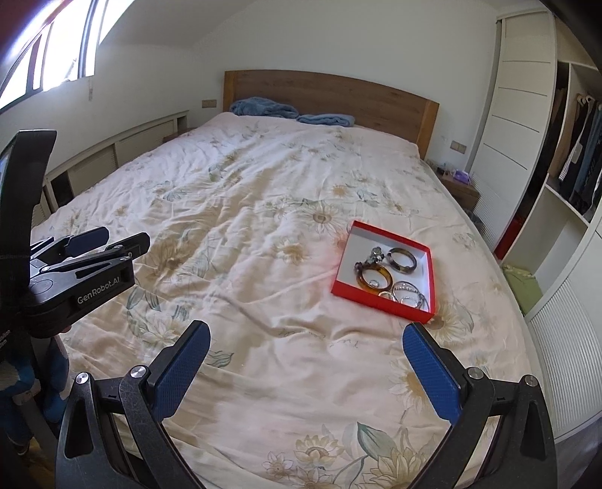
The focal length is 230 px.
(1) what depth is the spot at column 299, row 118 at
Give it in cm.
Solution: Around 146.4 cm.
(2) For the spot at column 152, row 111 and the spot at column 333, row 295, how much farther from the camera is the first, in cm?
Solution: Something like 92.4 cm.
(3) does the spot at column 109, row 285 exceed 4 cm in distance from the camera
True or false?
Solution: True.
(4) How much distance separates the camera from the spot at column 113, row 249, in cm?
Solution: Around 12.1 cm.
